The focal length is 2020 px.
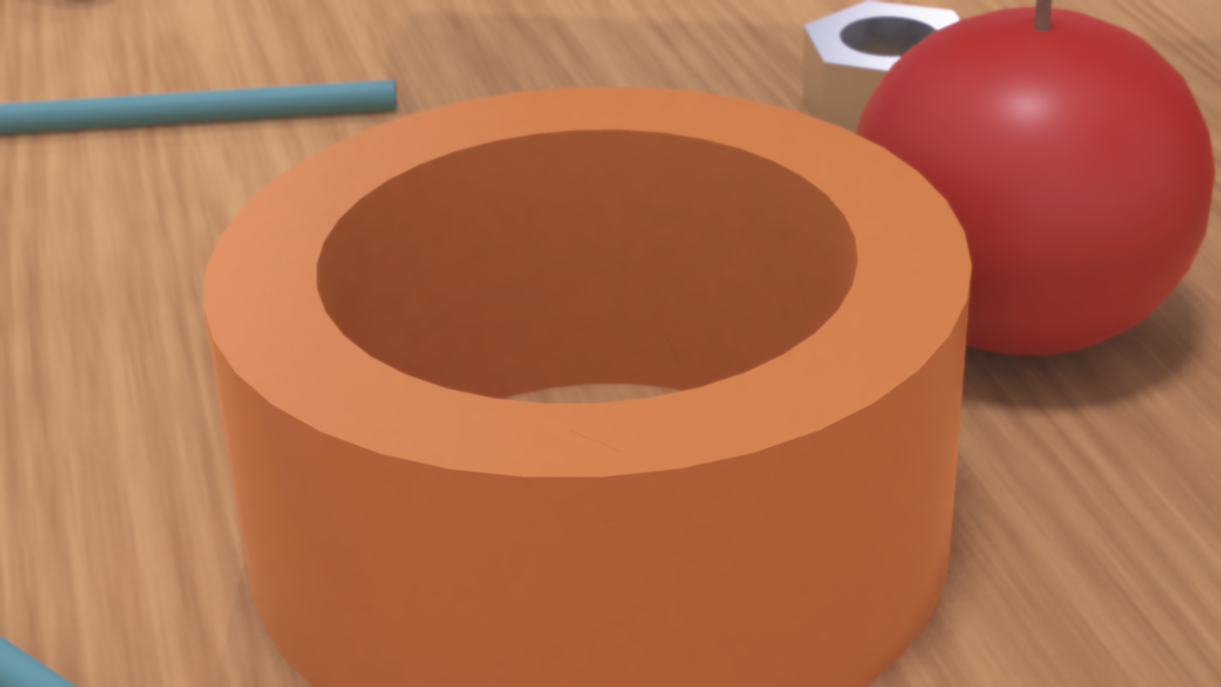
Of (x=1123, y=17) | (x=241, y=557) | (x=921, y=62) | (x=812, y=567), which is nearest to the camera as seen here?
(x=812, y=567)

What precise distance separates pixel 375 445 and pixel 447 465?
10 millimetres

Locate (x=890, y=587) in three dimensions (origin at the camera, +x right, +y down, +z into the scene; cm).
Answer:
(3.8, 3.3, 27.2)

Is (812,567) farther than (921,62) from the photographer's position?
No

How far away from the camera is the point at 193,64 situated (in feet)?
1.50

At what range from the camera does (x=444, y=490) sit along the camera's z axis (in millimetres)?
244

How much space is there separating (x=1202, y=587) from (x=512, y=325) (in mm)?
116

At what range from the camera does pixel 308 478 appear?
0.840 ft

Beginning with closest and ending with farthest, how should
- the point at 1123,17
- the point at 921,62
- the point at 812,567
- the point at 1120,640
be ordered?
the point at 812,567 → the point at 1120,640 → the point at 921,62 → the point at 1123,17

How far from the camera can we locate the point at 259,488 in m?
0.27

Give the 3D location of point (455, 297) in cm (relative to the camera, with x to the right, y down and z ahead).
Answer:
(-2.5, -0.7, 32.4)

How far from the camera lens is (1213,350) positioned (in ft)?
1.13

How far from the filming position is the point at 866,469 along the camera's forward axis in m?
0.26

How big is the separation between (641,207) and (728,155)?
0.063 feet

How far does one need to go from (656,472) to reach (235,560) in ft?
0.30

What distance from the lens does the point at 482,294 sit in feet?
1.07

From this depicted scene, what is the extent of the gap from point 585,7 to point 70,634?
0.23 meters

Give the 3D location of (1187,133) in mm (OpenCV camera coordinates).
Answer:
(91, -33, 320)

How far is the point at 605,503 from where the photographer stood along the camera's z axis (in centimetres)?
24.1

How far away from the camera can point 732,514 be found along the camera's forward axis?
24.6 cm

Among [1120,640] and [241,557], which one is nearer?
[1120,640]

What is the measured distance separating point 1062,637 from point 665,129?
98 millimetres

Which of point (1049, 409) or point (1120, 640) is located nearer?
point (1120, 640)
